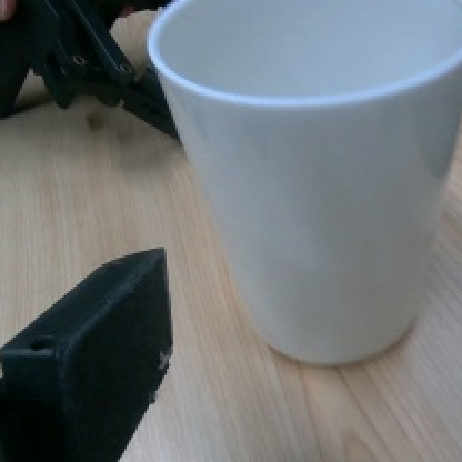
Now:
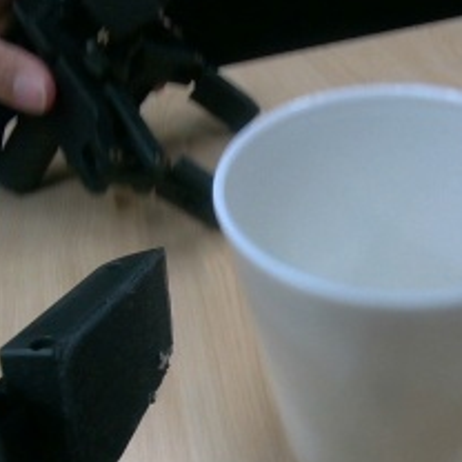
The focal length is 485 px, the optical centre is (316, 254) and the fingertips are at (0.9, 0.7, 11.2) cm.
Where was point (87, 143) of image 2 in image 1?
[50, 49]
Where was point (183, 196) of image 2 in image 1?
[150, 108]
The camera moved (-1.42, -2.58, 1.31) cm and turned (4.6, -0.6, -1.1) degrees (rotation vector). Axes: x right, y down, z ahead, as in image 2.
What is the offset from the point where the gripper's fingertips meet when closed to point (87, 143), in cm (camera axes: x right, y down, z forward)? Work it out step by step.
In image 1: (50, 49)
Lens distortion: small
With the camera's turn undone = (50, 49) rotated by (-4.6, 0.6, 1.1) degrees = (68, 90)
Parallax in y = 90 - 143 = -53 px
Pixels from centre = 90 - 254 = -164 px
Depth = (focal length * move down - pixels from centre * move ahead) / parallax = (485 * (-2.58) - (-164) * 1.31) / (-53) = (-1251.3 - (-214.84)) / (-53) = -1036.46 / (-53) = 19.6 cm
Right of the camera = (x - centre x) * depth / focal length = (87 - 316) * 19.6 / 485 = -9.3 cm
Down from the camera = (y - centre y) * depth / focal length = (143 - 254) * 19.6 / 485 = -4.5 cm
Offset = (right, down, depth) - fingertips = (-9.3, -4.5, 19.6) - (0.9, 0.7, 11.2) = (-10.2, -5.2, 8.4) cm
Would closing now pinch that exact spot? no
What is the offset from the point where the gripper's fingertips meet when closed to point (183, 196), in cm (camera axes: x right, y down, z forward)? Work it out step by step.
In image 1: (150, 108)
Lens distortion: small
With the camera's turn undone = (150, 108) rotated by (-4.6, 0.6, 1.1) degrees = (161, 147)
Parallax in y = 147 - 196 = -49 px
Pixels from centre = 147 - 254 = -107 px
Depth = (focal length * move down - pixels from centre * move ahead) / parallax = (485 * (-2.58) - (-107) * 1.31) / (-49) = (-1251.3 - (-140.17)) / (-49) = -1111.13 / (-49) = 22.7 cm
Right of the camera = (x - centre x) * depth / focal length = (183 - 316) * 22.7 / 485 = -6.2 cm
Down from the camera = (y - centre y) * depth / focal length = (196 - 254) * 22.7 / 485 = -2.7 cm
Offset = (right, down, depth) - fingertips = (-6.2, -2.7, 22.7) - (0.9, 0.7, 11.2) = (-7.1, -3.4, 11.5) cm
Would closing now pinch that exact spot? no
